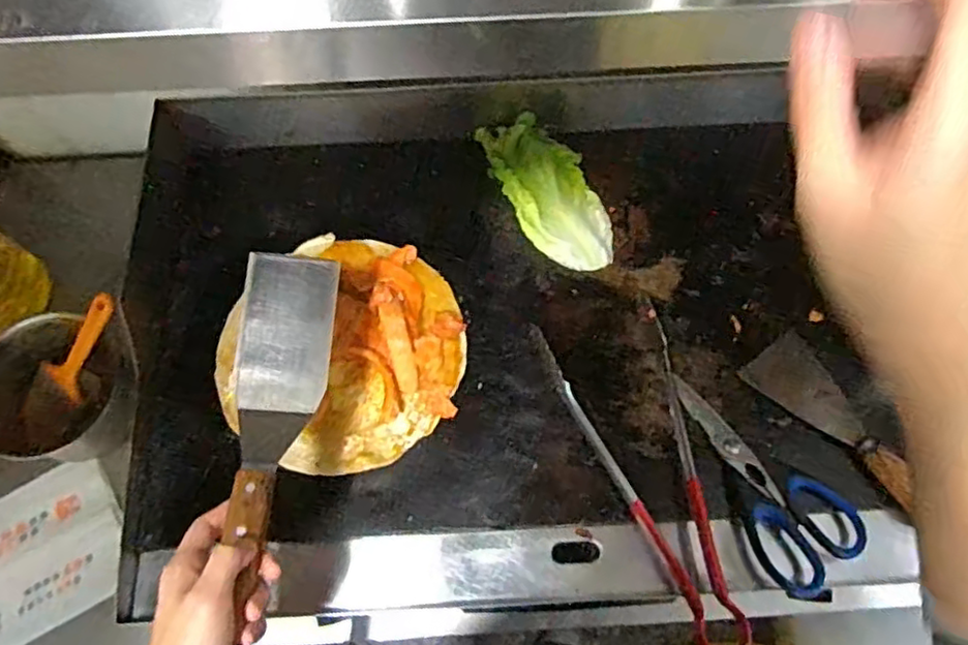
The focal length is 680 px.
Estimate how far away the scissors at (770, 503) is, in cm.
57.9
